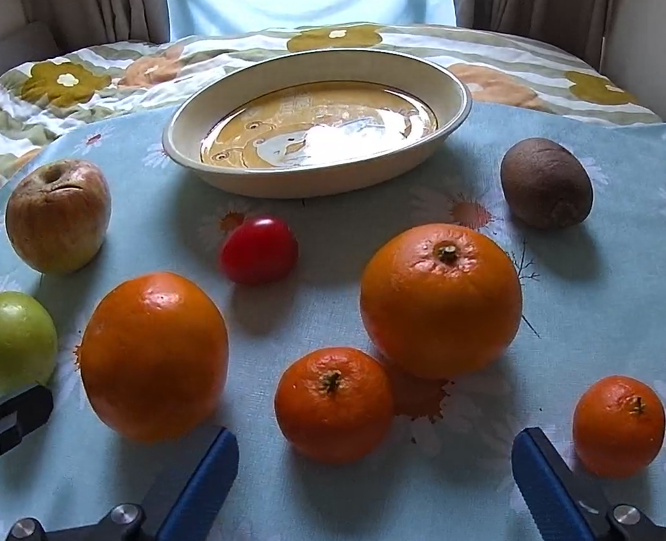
The camera depth at the surface at (168, 58) is 106.2 centimetres.
Given the surface at (565, 73) and the surface at (381, 503), the farther one from the lens is the surface at (565, 73).
The actual distance between the surface at (381, 503) and the surface at (565, 73) is close to 109.6 centimetres.
The photo places the surface at (320, 412) at a depth of 11.0 centimetres.
Between the surface at (339, 361) and the surface at (231, 278), the object deeper in the scene is the surface at (231, 278).
